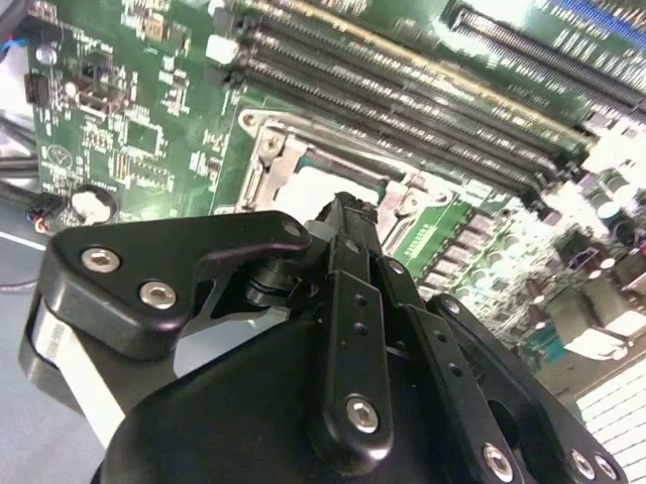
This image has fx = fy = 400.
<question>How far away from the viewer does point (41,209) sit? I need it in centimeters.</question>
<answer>20.2 centimeters, roughly.</answer>
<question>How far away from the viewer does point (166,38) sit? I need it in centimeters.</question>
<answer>15.7 centimeters, roughly.</answer>
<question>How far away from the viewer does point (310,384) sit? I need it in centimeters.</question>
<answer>7.1 centimeters, roughly.</answer>
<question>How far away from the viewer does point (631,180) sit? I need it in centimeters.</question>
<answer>17.2 centimeters, roughly.</answer>
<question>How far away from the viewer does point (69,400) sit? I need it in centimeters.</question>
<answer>7.7 centimeters, roughly.</answer>
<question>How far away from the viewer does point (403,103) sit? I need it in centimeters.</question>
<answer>16.0 centimeters, roughly.</answer>
